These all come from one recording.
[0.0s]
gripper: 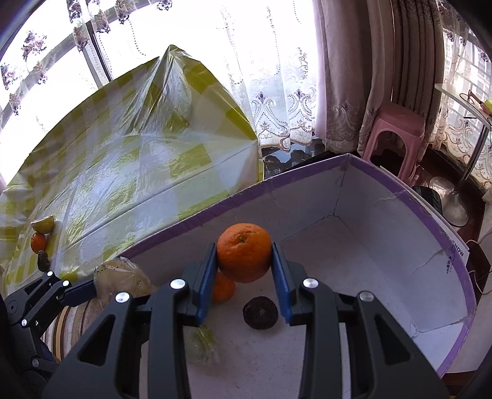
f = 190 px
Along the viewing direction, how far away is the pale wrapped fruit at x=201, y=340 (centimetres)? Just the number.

16.0

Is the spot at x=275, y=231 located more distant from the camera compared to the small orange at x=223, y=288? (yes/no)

Yes

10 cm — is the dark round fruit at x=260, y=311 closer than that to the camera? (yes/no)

No

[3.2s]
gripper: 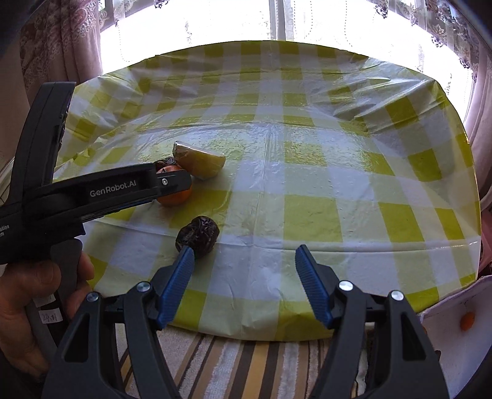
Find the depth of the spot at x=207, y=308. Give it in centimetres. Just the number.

12.5

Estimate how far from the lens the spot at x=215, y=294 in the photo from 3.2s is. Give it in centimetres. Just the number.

13.3

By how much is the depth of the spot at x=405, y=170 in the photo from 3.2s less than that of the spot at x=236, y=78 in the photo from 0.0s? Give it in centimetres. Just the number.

48.2

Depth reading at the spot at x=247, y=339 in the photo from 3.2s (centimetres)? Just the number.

11.1

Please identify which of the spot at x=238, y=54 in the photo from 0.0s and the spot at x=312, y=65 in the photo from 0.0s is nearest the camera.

spot at x=238, y=54 in the photo from 0.0s

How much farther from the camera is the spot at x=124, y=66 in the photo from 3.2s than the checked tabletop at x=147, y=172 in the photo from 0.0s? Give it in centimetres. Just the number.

19.9

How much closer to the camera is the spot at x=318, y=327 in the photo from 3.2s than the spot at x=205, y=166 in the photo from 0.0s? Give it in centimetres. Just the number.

11.7

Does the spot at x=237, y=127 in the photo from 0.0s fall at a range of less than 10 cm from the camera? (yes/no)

No

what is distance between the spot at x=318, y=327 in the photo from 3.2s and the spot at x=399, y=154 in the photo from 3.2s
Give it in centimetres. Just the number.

30.9

